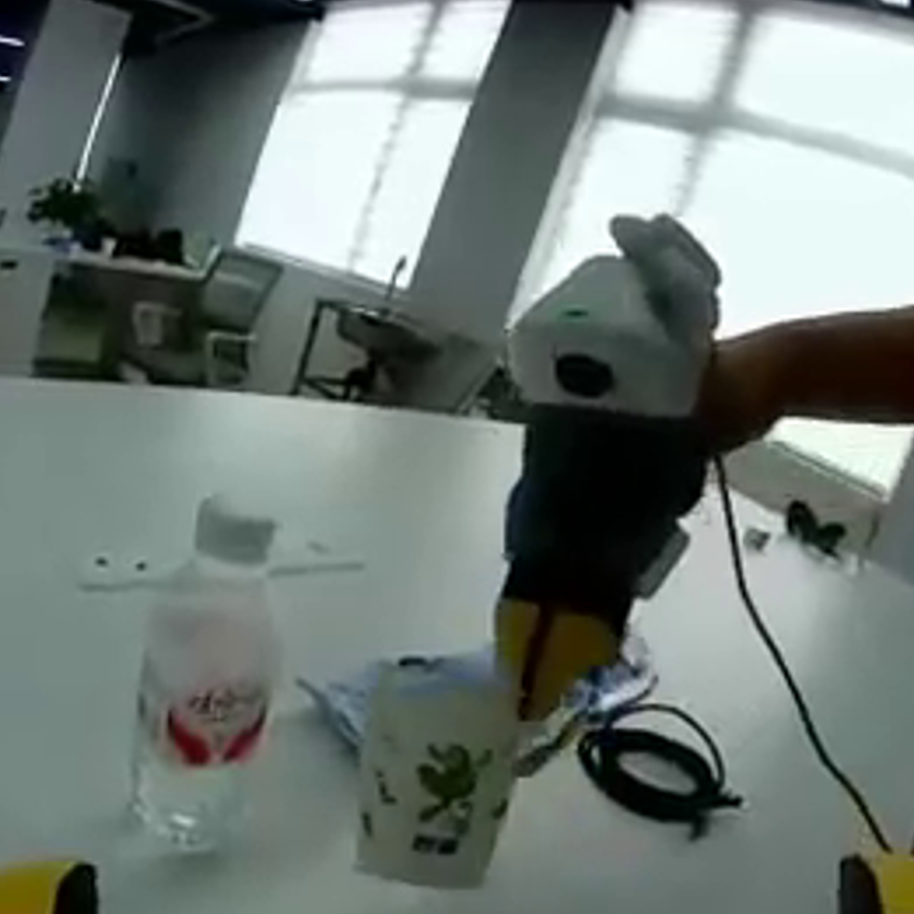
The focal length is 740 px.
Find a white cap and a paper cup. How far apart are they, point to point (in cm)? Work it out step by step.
White cap: at (232, 534), depth ≈ 27.6 cm
Paper cup: at (435, 761), depth ≈ 26.3 cm
Difference in the image plane ≈ 11.6 cm
Depth difference = 27.6 − 26.3 = 1.3 cm
Total distance = √(difference in the image plane² + depth difference²) = √(11.6² + 1.3²) = 11.7 cm
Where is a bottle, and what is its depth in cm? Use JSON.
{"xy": [211, 632], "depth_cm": 28.3}
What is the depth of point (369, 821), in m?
0.271
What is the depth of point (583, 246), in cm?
295.7
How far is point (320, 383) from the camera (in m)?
3.382
